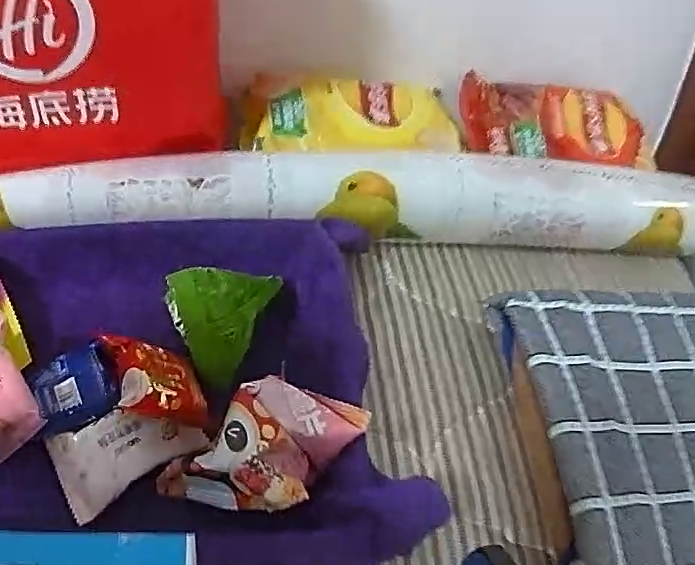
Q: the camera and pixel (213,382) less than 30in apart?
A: Yes.
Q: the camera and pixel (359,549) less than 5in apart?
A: No.
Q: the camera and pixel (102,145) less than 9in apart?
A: No.
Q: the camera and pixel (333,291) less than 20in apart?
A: Yes.
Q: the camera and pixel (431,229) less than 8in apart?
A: No.
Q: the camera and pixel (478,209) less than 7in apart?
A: No.
